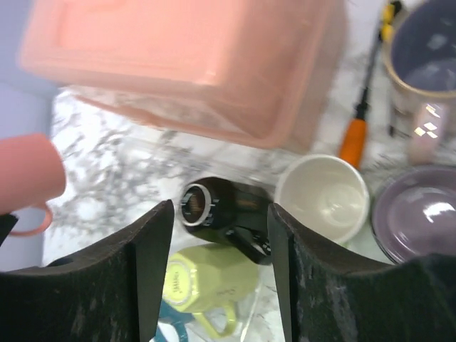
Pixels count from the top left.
Input: Looking through the back of a transparency of this image, is the screwdriver at 354,139 on the left or right of the pink mug at 27,173?
A: left
B: right
Output: A
Input: In pixel coordinates, is x of the screwdriver at 354,139 minus x of the black mug at 224,210 negative or positive?
A: positive
B: negative
Output: A
Input: In the camera image, with column numbers increasing rightward, does the pink mug at 27,173 have a larger or smaller column number than the gripper?
A: smaller
B: larger
Output: A
Input: If fog creeps into the image from the top edge, which of the screwdriver at 354,139 or the black mug at 224,210 is swallowed first?
A: the screwdriver
B: the black mug
Output: A
